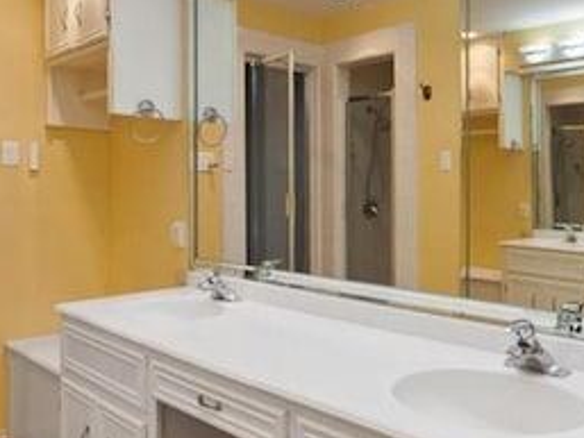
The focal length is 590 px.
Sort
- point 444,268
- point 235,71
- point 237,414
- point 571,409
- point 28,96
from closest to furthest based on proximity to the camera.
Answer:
point 571,409 → point 237,414 → point 444,268 → point 235,71 → point 28,96

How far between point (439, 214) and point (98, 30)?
1629mm

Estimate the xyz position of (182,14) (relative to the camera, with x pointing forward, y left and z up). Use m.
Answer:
(2.60, 0.45, 0.89)

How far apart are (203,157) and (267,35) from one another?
24.0 inches

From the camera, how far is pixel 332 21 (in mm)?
2094

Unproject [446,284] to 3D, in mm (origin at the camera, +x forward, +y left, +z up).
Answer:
(1727, -473, -195)

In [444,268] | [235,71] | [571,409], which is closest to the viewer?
[571,409]

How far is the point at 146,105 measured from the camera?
2541 mm

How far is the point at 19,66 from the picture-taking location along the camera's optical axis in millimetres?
2931

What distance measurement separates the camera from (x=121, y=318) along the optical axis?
80.8 inches

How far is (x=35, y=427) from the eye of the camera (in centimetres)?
279

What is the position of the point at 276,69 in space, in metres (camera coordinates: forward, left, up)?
(2.32, 0.05, 0.59)

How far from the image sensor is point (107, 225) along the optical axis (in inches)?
127

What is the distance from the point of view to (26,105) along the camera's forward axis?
9.70 feet

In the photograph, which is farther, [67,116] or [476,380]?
[67,116]

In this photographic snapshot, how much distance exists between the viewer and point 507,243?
161 cm

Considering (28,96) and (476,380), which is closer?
(476,380)

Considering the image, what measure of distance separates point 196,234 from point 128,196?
0.62m

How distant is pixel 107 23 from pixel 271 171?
88cm

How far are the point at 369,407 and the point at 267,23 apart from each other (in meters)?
1.63

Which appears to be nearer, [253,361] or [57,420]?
[253,361]

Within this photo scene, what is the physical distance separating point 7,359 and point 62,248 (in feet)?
1.80

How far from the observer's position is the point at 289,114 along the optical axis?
2.30 meters
